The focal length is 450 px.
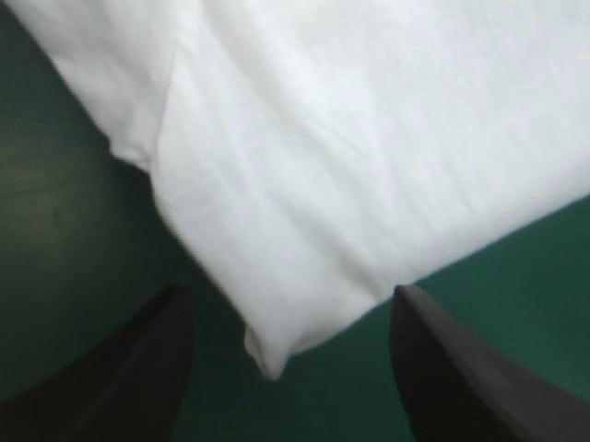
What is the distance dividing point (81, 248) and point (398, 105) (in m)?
0.107

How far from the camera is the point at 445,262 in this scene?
158 mm

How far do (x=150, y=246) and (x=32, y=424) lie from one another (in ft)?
0.276

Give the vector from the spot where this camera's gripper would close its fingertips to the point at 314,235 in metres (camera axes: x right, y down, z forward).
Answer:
(0.006, -0.020, 0.027)

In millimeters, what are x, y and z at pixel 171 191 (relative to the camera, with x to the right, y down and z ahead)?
(-34, -2, 130)

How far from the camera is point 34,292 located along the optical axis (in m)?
0.142

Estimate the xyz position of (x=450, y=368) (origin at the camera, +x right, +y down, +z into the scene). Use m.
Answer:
(0.029, 0.031, 0.083)

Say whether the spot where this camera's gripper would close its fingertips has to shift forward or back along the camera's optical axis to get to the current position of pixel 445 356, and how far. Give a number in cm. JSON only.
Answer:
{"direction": "back", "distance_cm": 3.5}

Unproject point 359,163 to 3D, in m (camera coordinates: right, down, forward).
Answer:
(0.021, -0.011, 0.142)

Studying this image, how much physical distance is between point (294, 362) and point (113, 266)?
7.1 centimetres

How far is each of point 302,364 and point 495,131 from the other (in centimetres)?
10.3

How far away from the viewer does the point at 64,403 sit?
0.222ft

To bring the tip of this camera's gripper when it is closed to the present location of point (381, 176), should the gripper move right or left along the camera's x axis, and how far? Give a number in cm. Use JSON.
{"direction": "right", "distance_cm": 2.7}

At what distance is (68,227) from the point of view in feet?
0.453

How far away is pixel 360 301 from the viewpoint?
0.512ft

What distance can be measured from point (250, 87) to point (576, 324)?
153 mm

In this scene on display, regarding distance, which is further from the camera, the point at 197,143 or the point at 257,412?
the point at 257,412

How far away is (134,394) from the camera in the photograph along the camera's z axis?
81 millimetres

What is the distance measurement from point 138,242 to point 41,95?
0.164 ft

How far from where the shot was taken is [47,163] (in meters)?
0.132

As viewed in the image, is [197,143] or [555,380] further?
[555,380]

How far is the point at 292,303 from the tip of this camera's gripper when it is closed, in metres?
0.027

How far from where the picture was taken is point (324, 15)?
0.428ft

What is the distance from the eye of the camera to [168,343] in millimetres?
98

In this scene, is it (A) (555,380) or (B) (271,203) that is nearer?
(B) (271,203)
